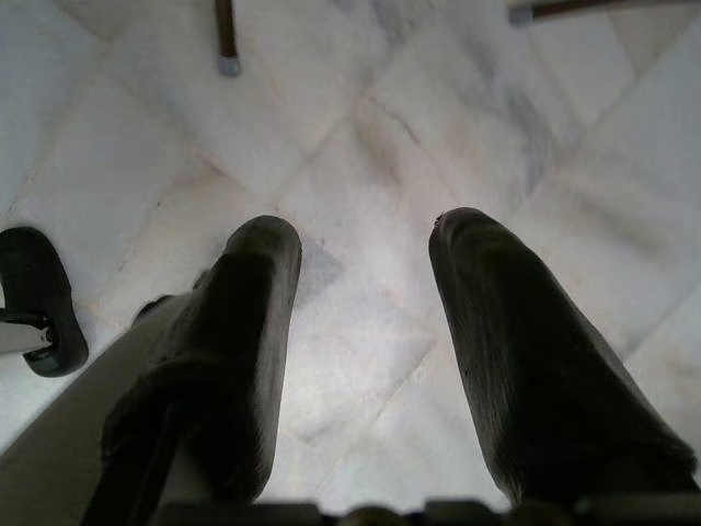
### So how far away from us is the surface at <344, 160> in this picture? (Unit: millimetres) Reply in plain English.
The z-distance from the camera to the surface at <344, 160> is 628 mm.

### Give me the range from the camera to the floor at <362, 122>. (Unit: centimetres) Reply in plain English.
From where the picture was taken, the floor at <362, 122> is about 62.6 cm away.

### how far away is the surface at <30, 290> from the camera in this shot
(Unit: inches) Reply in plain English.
The distance between the lens and the surface at <30, 290> is 22.1 in.

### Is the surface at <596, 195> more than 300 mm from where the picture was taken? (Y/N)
Y

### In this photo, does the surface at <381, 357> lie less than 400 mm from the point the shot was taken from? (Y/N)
N

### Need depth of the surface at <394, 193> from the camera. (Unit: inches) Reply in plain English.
Along the camera's viewing axis, the surface at <394, 193> is 25.4 in out.

